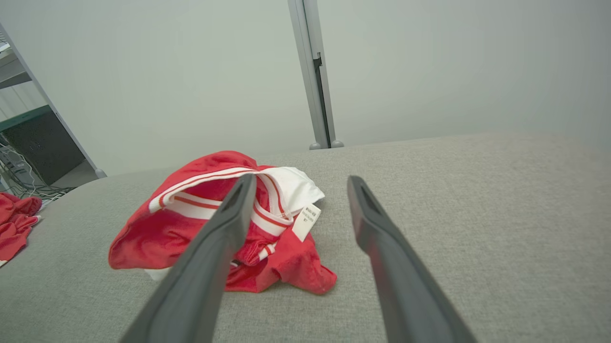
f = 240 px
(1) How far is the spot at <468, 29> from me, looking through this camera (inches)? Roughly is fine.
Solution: 20
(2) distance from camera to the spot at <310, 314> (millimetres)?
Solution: 184
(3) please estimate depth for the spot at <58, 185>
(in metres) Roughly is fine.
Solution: 1.66
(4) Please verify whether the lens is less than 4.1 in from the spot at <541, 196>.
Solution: No.
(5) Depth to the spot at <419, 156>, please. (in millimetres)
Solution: 350
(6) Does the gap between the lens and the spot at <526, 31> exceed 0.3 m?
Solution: Yes.
